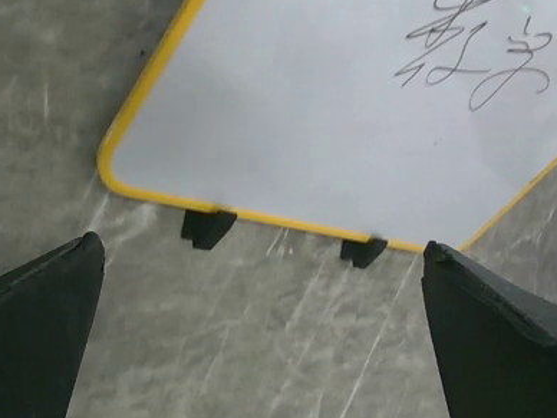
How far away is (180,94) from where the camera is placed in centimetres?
26.1

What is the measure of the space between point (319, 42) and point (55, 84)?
0.137m

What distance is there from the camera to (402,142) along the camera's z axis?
1.160 ft

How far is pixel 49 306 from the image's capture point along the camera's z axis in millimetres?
119

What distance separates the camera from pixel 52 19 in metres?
0.280

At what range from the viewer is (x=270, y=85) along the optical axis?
27.8cm

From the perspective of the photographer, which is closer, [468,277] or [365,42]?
[468,277]

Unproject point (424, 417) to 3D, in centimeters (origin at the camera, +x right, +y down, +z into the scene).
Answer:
(14.4, 20.6, 56.2)

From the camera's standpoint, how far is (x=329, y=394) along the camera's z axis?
46.1cm

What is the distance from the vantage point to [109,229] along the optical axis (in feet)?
1.040

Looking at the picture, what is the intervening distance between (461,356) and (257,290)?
0.284 metres

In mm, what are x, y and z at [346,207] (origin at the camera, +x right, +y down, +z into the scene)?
(46, -1, 381)

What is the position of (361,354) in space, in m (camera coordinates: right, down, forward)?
(0.070, 0.123, 0.481)

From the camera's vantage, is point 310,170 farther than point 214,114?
Yes

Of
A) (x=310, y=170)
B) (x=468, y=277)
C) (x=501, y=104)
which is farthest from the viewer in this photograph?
(x=501, y=104)

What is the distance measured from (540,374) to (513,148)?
362mm

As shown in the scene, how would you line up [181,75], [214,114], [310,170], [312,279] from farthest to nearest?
[312,279] → [310,170] → [214,114] → [181,75]

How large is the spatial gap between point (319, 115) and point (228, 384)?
198 mm

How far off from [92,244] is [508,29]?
0.272m

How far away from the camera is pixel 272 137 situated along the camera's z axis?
0.304 metres

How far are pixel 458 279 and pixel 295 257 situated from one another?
0.296m

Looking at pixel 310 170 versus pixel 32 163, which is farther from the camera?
pixel 310 170

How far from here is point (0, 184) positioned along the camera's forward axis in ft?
0.906
